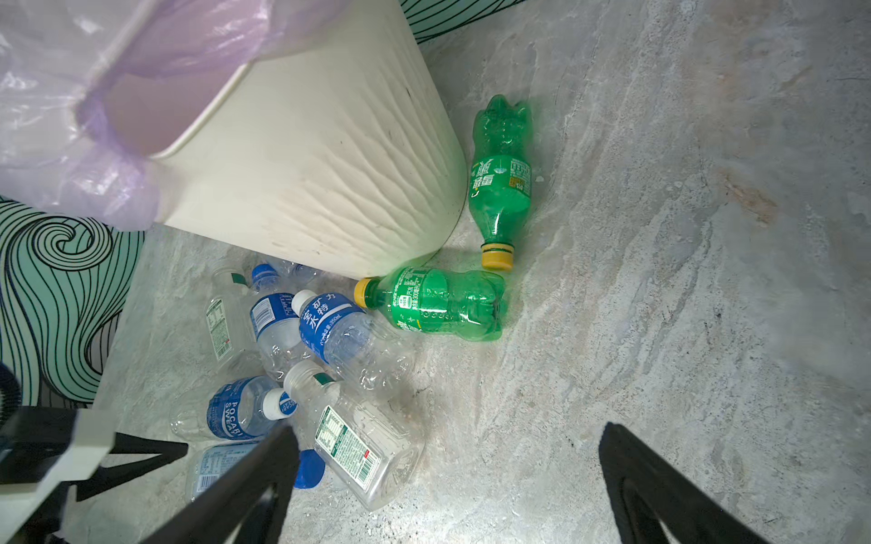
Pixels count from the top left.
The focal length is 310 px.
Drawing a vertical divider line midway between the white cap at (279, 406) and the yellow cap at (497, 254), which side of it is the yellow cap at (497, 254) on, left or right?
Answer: Right.
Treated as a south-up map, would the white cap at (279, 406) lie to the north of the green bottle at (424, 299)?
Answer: Yes.
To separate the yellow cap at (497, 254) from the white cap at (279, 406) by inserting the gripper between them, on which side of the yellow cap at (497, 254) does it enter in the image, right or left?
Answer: Left.
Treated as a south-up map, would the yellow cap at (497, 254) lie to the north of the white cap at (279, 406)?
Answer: No.
